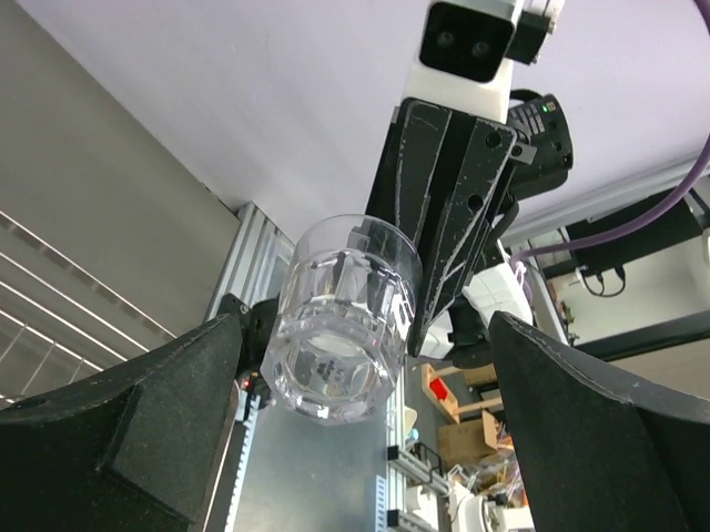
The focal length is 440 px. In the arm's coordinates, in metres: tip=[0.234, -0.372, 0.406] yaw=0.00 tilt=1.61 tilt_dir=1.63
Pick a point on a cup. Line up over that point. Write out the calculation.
Cup: pixel (334, 359)
Spot straight below the gripper: (363, 322)
Error right in the image ≈ 0.000 m
Error up in the image ≈ -0.011 m
Image right, in the arm's axes = (cos(yaw), sin(yaw)) = (cos(0.00), sin(0.00)) = (1.000, 0.000)
Image up, in the arm's axes = (-sin(yaw), cos(yaw)) = (0.000, 1.000)
Move = error right × image right + error up × image up = 0.000 × (1.000, 0.000) + (-0.011) × (0.000, 1.000) = (0.000, -0.011) m
New position = tip + move = (0.234, -0.372) + (0.000, -0.011) = (0.234, -0.383) m
Length of the move = √(0.000² + (-0.011)²) = 0.011 m
Already lined up (within 0.02 m)? 0.011 < 0.02, so yes
